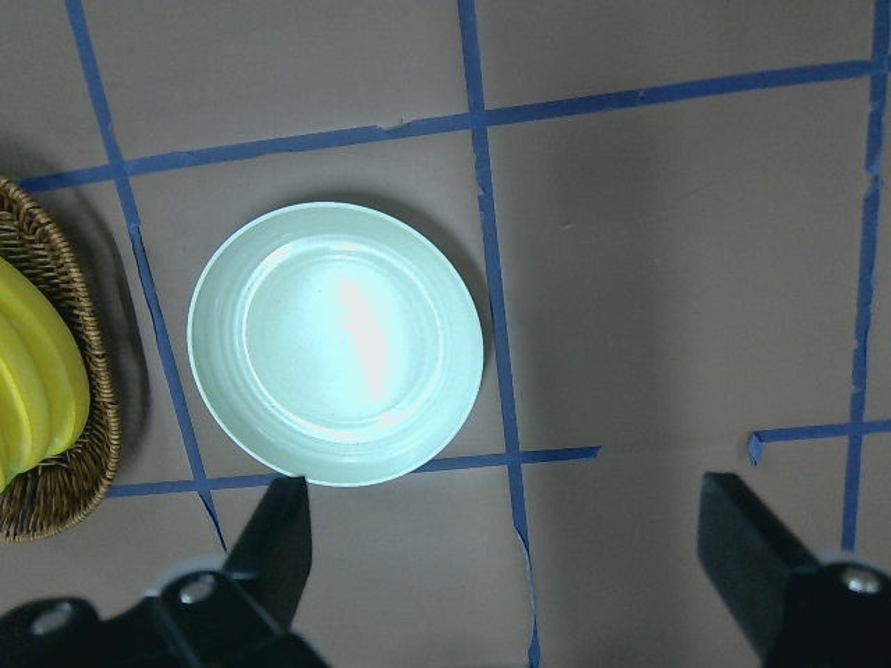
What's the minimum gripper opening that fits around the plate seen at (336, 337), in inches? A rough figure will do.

Approximately 8 in.

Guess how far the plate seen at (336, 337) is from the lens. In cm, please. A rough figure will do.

44 cm or so.

